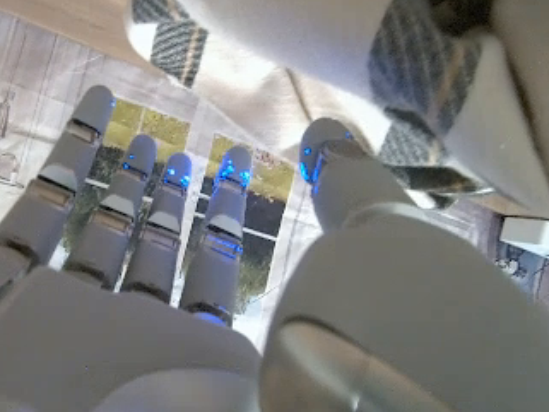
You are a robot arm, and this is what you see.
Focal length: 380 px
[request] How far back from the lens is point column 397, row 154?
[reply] Maybe 288 millimetres.
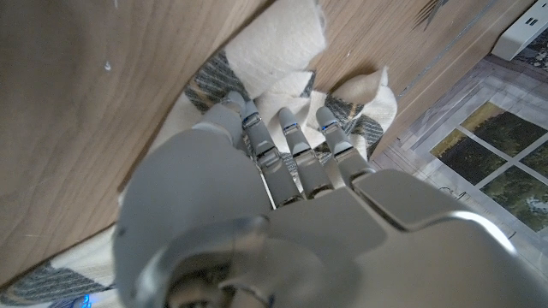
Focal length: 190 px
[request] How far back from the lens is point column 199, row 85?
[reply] Maybe 132 millimetres.
